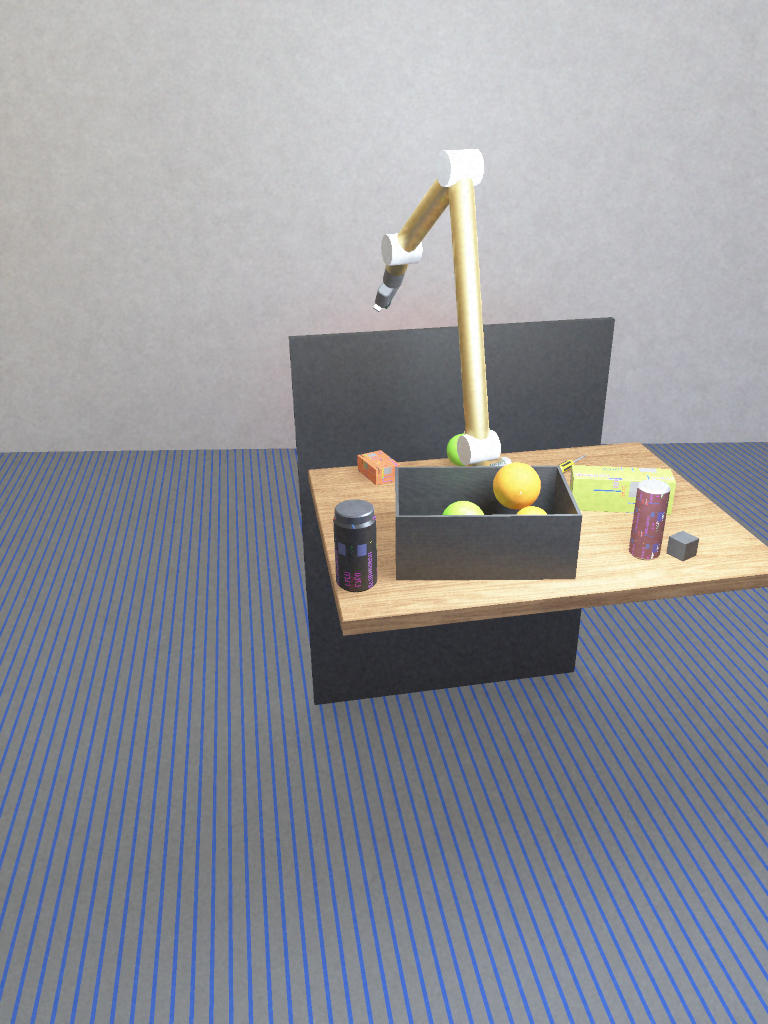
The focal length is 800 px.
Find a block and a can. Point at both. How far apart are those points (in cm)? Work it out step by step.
Block: at (682, 545), depth ≈ 137.9 cm
Can: at (649, 519), depth ≈ 135.5 cm
Gap in the image plane ≈ 7.9 cm
Depth gap = 137.9 - 135.5 = 2.4 cm
Distance = √(gap in the image plane² + depth gap²) = √(7.9² + 2.4²) = 8.3 cm
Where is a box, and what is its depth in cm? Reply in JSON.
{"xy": [377, 467], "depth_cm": 167.6}
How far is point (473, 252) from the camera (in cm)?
141.9
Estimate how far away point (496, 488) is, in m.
1.39
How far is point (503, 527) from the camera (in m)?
1.30
